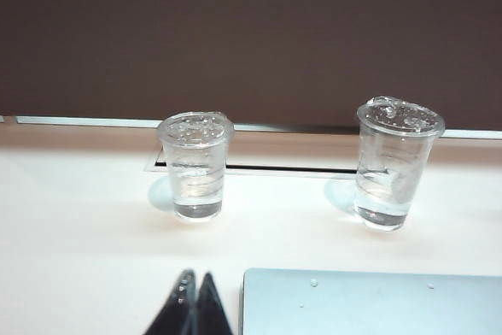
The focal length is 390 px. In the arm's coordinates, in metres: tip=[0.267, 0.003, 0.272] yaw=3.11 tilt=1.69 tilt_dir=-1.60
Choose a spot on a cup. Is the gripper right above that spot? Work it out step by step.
Cup: pixel (400, 130)
Spot straight below the gripper: below the picture
Error right in the picture ≈ 0.185 m
Error up in the picture ≈ 0.322 m
Picture right, in the arm's axes = (cos(yaw), sin(yaw)) = (cos(3.11), sin(3.11)) = (-1.000, 0.032)
Picture up, in the arm's axes = (-sin(yaw), cos(yaw)) = (-0.032, -1.000)
Move = error right × picture right + error up × picture up = 0.185 × (-1.000, 0.032) + 0.322 × (-0.032, -1.000) = (-0.195, -0.316) m
New position = tip + move = (0.267, 0.003) + (-0.195, -0.316) = (0.072, -0.313) m
Length of the move = √((-0.195)² + (-0.316)²) = 0.371 m
Lined up (within 0.02 m)? 0.371 ≥ 0.02, so no
